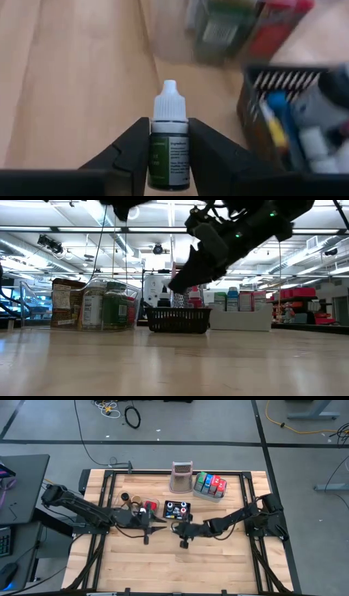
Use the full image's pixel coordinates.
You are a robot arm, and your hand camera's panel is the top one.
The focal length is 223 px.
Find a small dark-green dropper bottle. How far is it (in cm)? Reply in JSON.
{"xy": [169, 142], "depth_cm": 9.1}
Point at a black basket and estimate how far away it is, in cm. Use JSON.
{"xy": [255, 103], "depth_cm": 17.3}
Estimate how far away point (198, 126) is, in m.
0.093
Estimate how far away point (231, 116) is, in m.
0.220
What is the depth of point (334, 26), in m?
0.324
